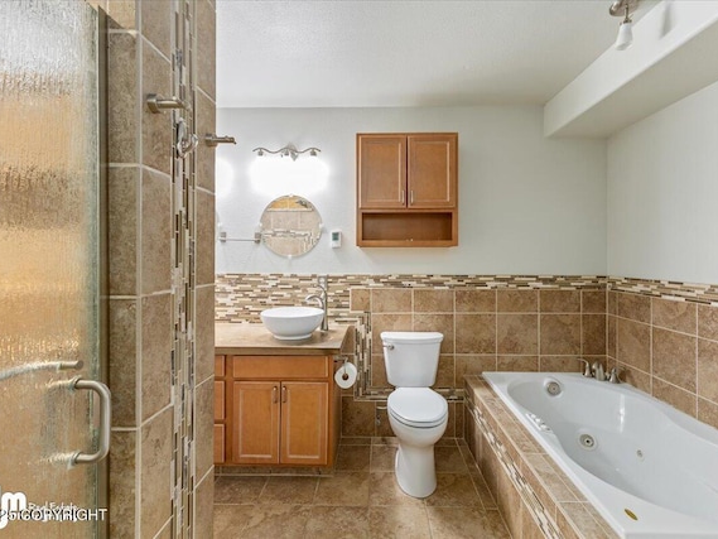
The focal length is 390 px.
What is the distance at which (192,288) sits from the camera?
3.66 feet

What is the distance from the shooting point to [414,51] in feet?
7.13

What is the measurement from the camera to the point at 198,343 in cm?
116

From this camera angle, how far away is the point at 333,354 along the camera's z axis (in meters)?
2.41

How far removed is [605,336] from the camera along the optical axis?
112 inches

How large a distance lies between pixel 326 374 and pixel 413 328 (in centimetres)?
80

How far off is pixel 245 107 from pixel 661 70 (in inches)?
103

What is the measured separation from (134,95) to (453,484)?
2.44 meters

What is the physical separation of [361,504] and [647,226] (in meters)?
2.40

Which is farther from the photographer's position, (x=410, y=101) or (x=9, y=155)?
(x=410, y=101)

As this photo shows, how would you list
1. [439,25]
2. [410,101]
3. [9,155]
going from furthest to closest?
[410,101], [439,25], [9,155]

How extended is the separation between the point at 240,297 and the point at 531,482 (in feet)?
7.42

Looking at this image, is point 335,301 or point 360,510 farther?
point 335,301

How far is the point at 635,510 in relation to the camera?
4.19ft

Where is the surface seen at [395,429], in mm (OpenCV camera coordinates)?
(211, 916, 2250)

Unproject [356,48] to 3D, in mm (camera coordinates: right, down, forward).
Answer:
(-12, -1210, 2164)

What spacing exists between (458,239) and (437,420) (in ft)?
4.34

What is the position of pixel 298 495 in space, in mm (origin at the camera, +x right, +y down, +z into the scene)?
(-345, 1296, 2277)

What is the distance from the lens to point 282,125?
9.93 ft

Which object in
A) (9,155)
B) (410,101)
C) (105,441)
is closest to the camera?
(9,155)

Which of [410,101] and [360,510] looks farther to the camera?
[410,101]

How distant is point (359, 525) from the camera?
2005 mm

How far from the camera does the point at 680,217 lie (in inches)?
84.9
